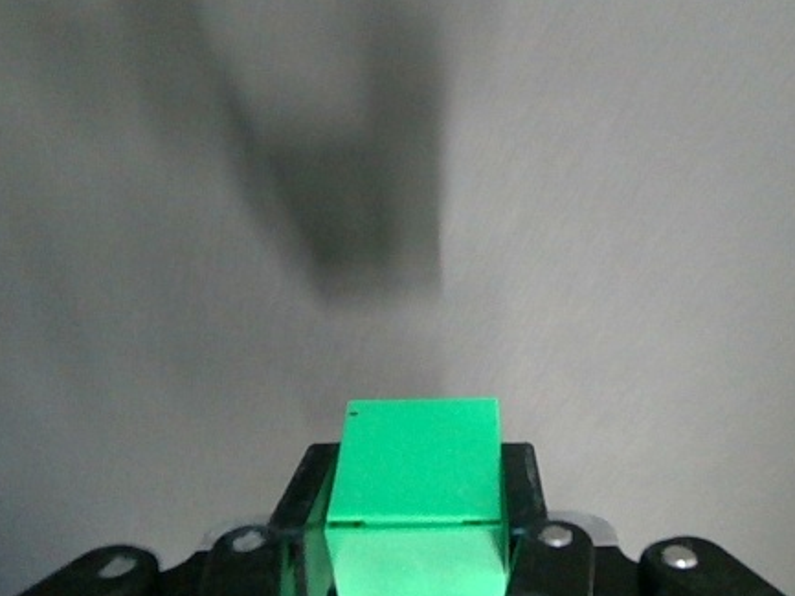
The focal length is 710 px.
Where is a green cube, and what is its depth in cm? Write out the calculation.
Position in the image: (417, 505)
Edges: (327, 516), (503, 513)
Size in pixels = sqrt((503 - 327)^2 + (516 - 513)^2) = 176 px
Physical size: about 3.3 cm
Depth = focal length * physical size / size in pixels = 710 * 3.3 / 176 = 13.3 cm
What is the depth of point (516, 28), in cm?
16.9
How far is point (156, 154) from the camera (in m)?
0.178
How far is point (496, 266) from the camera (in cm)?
20.4
